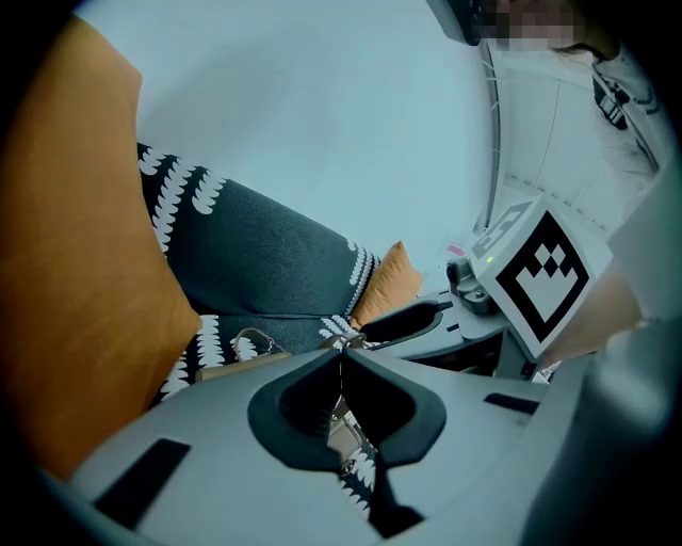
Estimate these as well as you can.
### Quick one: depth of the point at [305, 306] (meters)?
0.574 m

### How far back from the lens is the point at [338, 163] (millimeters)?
498 mm

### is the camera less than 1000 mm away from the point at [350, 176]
Yes

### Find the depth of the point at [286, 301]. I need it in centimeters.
50.3 cm

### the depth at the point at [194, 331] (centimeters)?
27.4 cm

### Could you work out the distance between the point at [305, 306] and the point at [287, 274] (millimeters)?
163 mm

